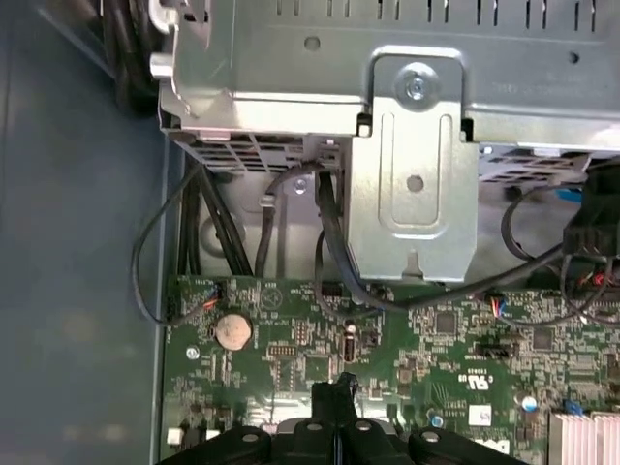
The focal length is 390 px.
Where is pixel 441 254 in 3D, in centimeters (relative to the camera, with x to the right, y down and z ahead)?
(4.9, 0.6, 14.3)

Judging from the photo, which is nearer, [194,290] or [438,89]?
[438,89]

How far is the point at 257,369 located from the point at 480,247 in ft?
0.510

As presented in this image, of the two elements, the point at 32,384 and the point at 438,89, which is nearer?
the point at 32,384

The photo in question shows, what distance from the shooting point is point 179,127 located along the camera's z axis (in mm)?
148

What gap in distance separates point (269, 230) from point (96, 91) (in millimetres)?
121

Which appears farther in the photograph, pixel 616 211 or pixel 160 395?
pixel 160 395

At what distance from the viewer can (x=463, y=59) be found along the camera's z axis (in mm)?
144

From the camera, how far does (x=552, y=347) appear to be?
0.225m

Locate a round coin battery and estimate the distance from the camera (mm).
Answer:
[233, 331], 216 mm

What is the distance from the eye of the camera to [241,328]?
0.216m

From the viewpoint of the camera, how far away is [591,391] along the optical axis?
0.224 meters

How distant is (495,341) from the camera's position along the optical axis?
0.224 meters

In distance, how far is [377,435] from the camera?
0.103 metres

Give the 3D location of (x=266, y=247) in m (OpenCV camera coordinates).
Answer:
(-0.026, 0.006, 0.236)

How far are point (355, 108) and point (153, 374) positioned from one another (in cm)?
17.6

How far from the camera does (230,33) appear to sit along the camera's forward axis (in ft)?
0.461

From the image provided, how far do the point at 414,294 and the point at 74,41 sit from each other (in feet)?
0.646
